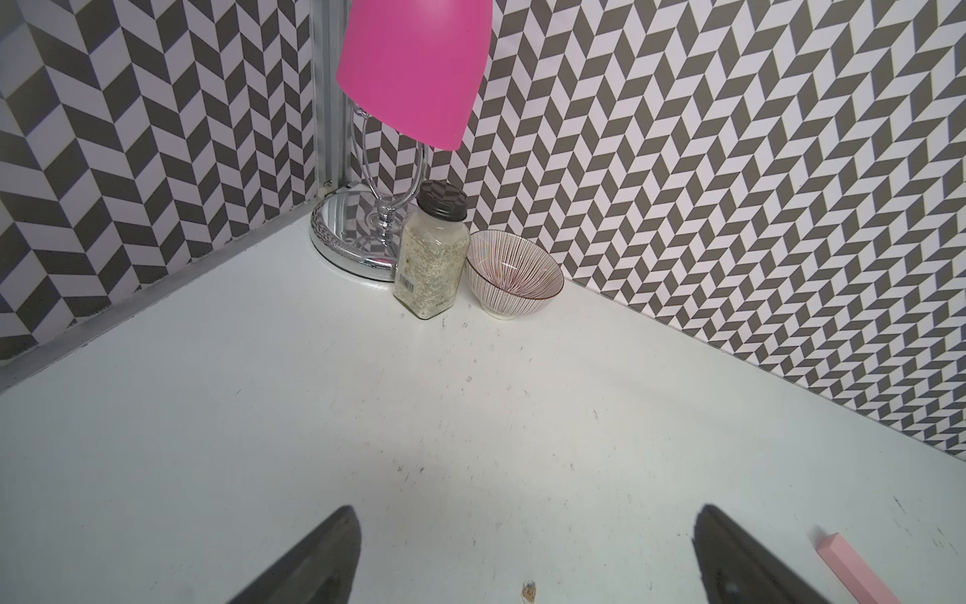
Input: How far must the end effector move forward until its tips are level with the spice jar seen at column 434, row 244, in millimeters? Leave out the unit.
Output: 228
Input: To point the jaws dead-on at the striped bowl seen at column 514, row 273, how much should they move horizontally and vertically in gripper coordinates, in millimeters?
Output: 1 right and 39 down
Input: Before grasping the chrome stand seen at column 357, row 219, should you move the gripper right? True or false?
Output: false
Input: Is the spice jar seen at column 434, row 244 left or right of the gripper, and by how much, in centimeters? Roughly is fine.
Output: 7 left
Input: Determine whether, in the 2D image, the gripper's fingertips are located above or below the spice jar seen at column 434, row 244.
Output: below
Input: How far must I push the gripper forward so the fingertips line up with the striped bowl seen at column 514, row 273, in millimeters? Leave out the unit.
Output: 337
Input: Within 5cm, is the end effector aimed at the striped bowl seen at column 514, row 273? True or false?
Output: true
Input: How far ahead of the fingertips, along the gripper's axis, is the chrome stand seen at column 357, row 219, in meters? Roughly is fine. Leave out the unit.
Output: 0.34
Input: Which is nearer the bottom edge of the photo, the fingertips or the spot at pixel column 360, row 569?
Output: the spot at pixel column 360, row 569
